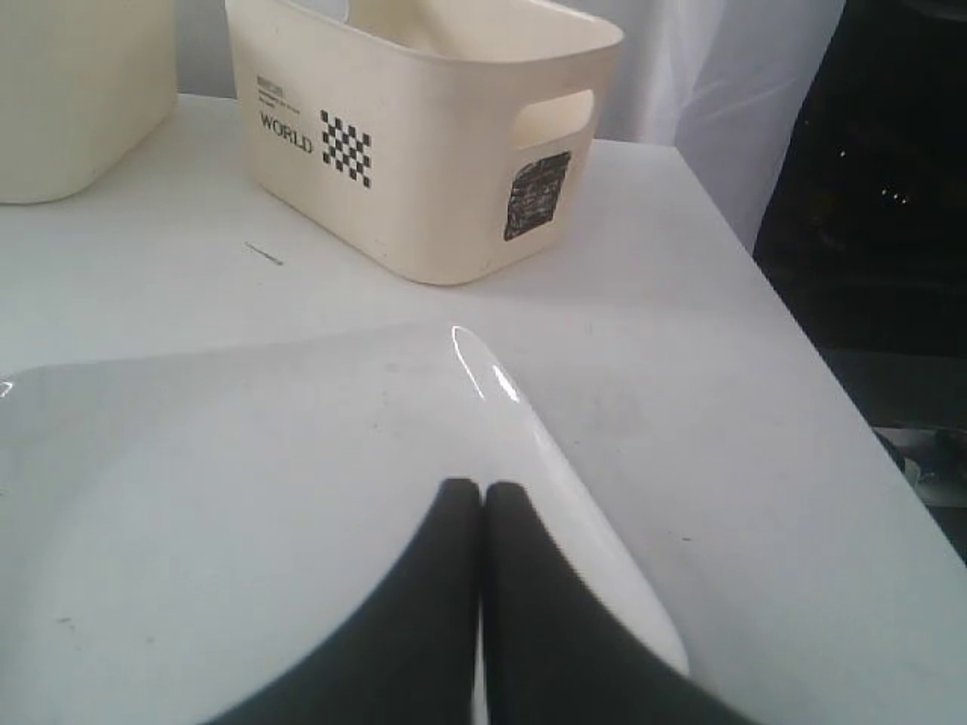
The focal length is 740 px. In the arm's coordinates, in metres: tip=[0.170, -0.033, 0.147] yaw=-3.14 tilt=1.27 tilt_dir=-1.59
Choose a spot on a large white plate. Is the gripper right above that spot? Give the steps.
Large white plate: at (228, 499)
Where the gripper would land: below the picture
Offset right in the picture ≈ -0.091 m
Offset up in the picture ≈ 0.134 m
Picture right, in the arm's axes = (cos(yaw), sin(yaw)) = (cos(-3.14), sin(-3.14)) = (-1.000, -0.002)
Picture up, in the arm's axes = (-sin(yaw), cos(yaw)) = (0.002, -1.000)
Move = offset right * picture right + offset up * picture up = -0.091 * (-1.000, -0.002) + 0.134 * (0.002, -1.000) = (0.091, -0.134) m
New position = tip + move = (0.170, -0.033) + (0.091, -0.134) = (0.261, -0.167) m
Length of the move = sqrt(0.091^2 + (-0.134)^2) = 0.162 m
Lined up (within 0.02 m)? 0.162 >= 0.02, so no
